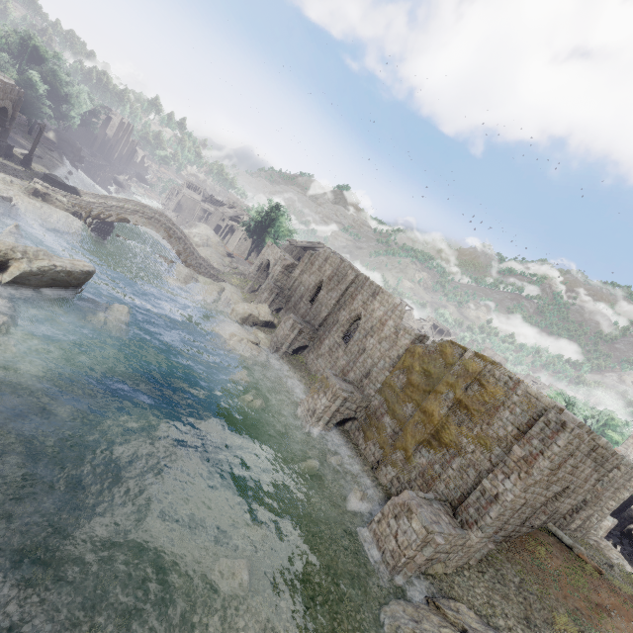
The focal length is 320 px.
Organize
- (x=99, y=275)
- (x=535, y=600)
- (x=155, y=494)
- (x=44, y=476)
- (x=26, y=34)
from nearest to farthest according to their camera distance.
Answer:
(x=44, y=476)
(x=155, y=494)
(x=535, y=600)
(x=99, y=275)
(x=26, y=34)

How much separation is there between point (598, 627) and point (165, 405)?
892 inches

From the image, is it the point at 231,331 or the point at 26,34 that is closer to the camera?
the point at 231,331

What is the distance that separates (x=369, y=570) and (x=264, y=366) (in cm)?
1589

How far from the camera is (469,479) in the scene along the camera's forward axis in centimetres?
1565

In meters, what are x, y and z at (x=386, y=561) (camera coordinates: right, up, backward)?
(2.95, -10.35, -13.38)

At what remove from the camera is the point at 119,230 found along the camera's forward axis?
3972 centimetres

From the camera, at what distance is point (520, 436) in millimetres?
14852

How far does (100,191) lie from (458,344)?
61187 mm

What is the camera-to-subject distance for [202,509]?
12.4 meters

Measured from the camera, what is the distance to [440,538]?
1294cm

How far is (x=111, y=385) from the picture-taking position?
15883mm

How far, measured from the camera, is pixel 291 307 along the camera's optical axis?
120ft

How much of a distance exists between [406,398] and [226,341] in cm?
1512

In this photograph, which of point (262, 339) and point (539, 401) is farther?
point (262, 339)

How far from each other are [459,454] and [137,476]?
15.0m

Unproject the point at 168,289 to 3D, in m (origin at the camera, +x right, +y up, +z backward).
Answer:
(-14.85, 2.73, -31.78)

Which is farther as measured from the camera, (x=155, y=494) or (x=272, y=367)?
(x=272, y=367)

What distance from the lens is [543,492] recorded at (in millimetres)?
15727

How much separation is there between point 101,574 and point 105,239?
108 ft

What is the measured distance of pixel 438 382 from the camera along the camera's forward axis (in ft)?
61.9

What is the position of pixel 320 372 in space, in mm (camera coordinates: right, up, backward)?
(387, -4858, -27516)

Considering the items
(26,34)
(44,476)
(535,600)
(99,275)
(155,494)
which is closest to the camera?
(44,476)
